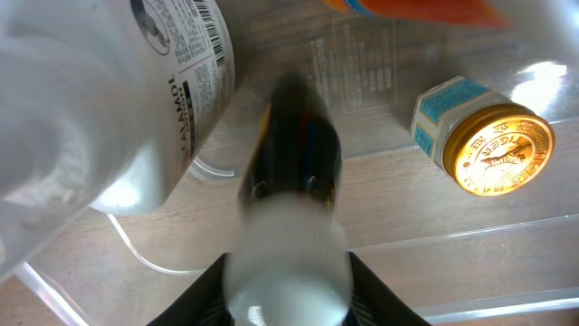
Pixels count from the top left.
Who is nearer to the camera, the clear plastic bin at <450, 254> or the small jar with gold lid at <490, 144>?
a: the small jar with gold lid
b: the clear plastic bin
a
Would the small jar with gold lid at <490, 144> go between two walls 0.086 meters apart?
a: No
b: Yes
b
